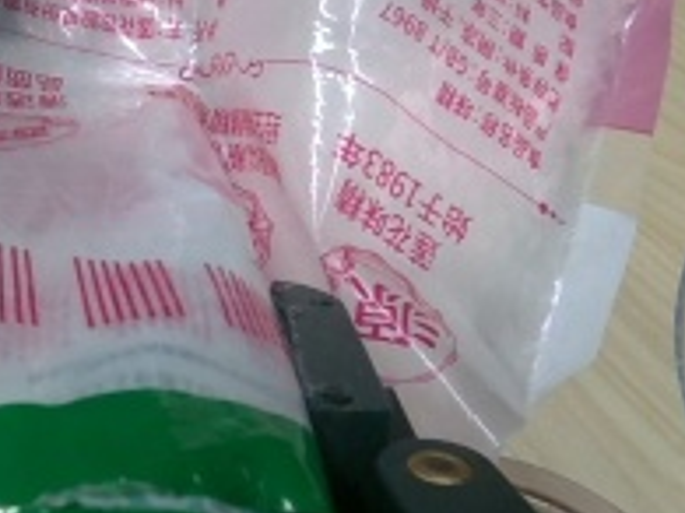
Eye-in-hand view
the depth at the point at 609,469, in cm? 25.2
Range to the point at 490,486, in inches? 2.8
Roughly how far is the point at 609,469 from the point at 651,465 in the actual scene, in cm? 1.3
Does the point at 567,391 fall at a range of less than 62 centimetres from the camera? yes
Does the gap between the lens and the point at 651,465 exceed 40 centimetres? no
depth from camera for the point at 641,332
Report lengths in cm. 28.6
